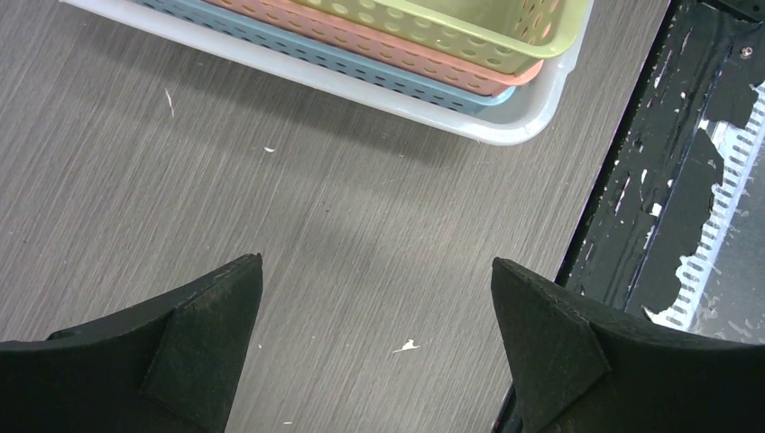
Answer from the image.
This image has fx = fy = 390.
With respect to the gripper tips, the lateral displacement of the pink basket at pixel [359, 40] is 0.4 inches left.
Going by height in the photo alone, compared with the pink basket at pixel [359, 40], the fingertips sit lower.
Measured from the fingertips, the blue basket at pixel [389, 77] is 5.3 inches away.
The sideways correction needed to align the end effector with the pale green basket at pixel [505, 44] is 2.4 inches right.
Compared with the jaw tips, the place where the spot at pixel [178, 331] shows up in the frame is lower.
